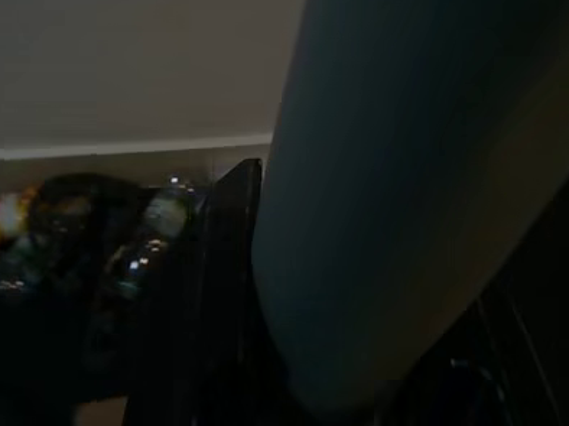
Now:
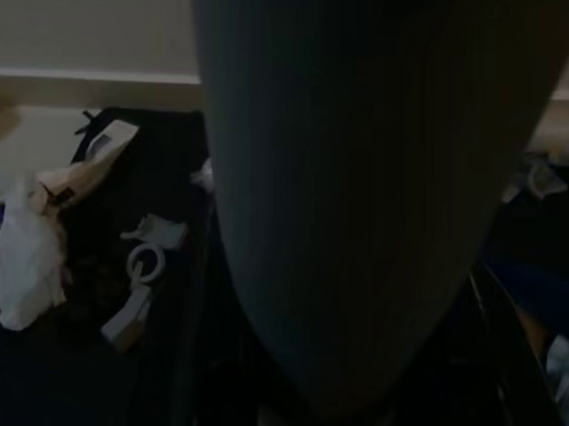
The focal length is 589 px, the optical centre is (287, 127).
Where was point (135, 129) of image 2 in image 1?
out of view
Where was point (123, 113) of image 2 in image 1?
out of view
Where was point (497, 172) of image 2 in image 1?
on the gripper
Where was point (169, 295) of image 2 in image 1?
on the gripper
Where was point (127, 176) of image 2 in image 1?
out of view
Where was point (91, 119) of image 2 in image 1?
out of view
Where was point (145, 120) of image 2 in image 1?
out of view
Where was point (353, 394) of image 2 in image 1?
on the gripper
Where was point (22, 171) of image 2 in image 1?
out of view
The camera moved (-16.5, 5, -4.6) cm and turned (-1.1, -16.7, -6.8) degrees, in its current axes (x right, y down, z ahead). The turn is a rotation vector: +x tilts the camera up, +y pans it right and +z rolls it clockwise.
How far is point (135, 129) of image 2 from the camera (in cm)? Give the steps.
Same point in image 1: out of view, so can't triangulate
Depth ≈ 85.9 cm
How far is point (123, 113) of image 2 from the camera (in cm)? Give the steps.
Same point in image 1: out of view, so can't triangulate
Depth ≈ 91.5 cm
